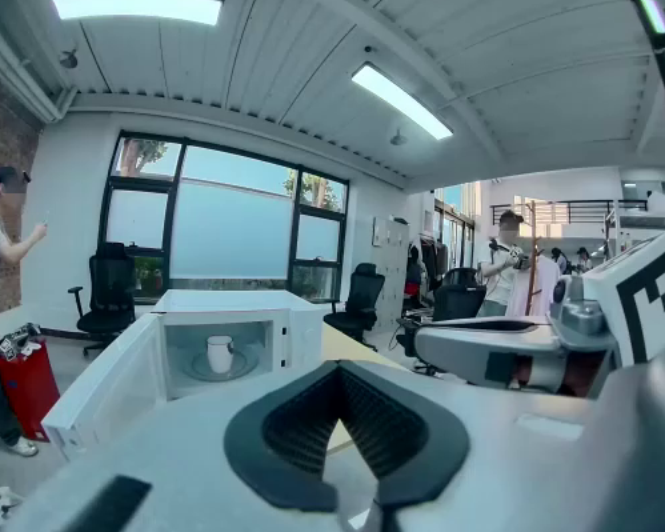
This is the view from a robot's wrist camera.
Give a pixel on the cup, and its distance along the optical axis in metres.
(220, 355), 0.49 meters
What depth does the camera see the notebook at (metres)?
I can't answer that: there isn't a notebook in the photo.
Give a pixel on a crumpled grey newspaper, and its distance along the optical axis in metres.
This image doesn't seem to have a crumpled grey newspaper in it.
